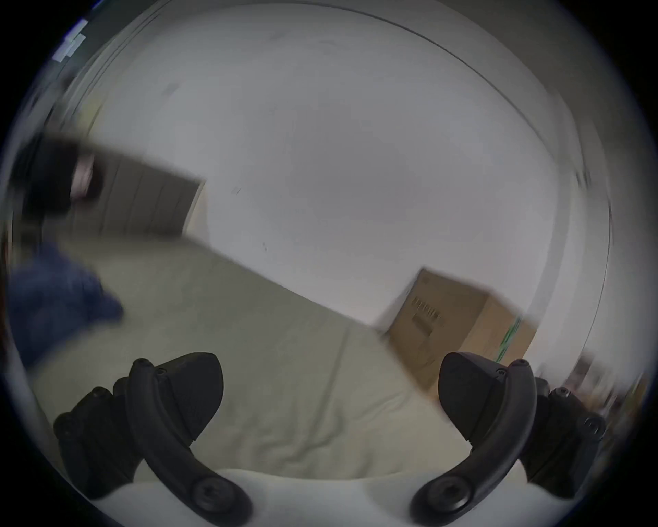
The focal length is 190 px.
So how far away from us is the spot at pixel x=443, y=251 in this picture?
about 1.107 m

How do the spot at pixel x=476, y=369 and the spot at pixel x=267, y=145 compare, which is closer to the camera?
the spot at pixel x=476, y=369

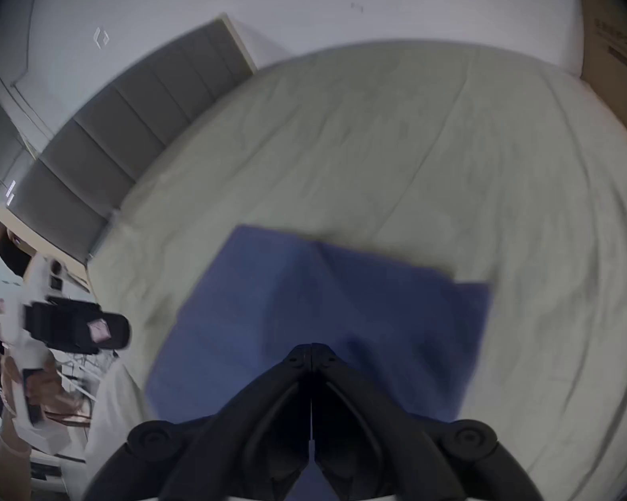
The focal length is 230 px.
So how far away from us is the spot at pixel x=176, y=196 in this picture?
about 0.336 m

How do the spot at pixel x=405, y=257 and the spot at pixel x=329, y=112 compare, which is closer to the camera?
the spot at pixel x=405, y=257

